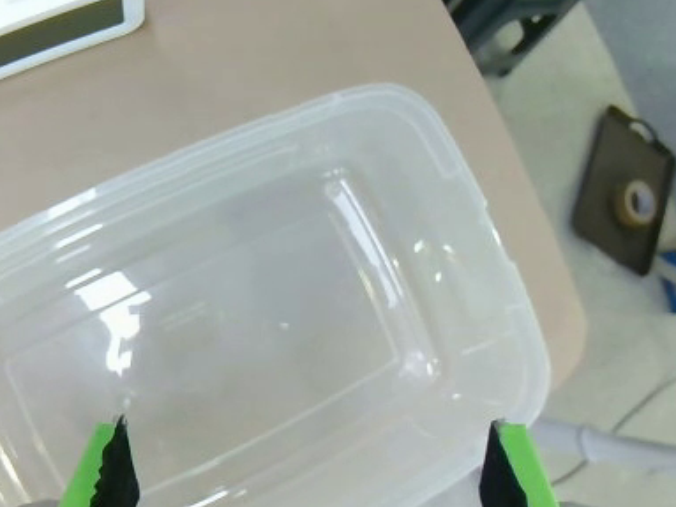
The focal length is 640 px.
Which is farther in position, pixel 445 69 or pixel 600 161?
pixel 600 161

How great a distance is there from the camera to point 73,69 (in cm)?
38.5

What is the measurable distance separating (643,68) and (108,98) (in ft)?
5.779

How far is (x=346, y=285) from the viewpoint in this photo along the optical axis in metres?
0.420

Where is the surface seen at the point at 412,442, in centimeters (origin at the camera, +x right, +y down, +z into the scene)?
(4.9, 12.0, 39.5)

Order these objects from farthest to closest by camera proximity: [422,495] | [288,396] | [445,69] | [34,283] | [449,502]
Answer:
[449,502], [445,69], [288,396], [34,283], [422,495]

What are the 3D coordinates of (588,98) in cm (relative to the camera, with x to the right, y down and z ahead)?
(67.7, -41.0, 159.4)

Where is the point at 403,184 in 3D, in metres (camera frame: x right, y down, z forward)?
(0.040, -0.042, 0.386)

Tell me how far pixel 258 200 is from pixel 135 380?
13.8 cm

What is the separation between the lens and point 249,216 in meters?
0.405

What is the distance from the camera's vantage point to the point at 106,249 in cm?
37.7

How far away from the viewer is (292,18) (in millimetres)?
432

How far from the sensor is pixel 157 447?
373 millimetres

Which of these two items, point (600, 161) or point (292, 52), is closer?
point (292, 52)

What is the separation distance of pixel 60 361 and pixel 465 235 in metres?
0.252

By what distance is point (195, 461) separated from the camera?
37.9 cm

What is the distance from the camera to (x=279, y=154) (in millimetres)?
359

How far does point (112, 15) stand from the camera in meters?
0.362

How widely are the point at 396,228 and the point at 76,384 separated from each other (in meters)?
0.227

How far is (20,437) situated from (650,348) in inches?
63.72

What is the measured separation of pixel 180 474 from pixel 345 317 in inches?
5.75

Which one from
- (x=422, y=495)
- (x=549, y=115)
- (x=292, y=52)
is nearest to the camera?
(x=422, y=495)
